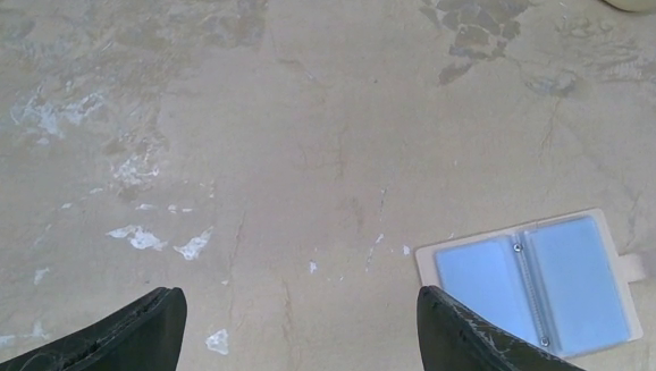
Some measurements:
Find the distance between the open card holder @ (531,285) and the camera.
36.3 centimeters
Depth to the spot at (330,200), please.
36.8 centimeters
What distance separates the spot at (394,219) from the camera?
36.9 centimeters
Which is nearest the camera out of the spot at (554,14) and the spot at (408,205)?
The spot at (408,205)
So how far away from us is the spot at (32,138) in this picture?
35.7 centimeters
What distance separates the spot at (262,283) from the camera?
34.7 centimeters
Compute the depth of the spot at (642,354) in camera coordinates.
36.2 centimeters
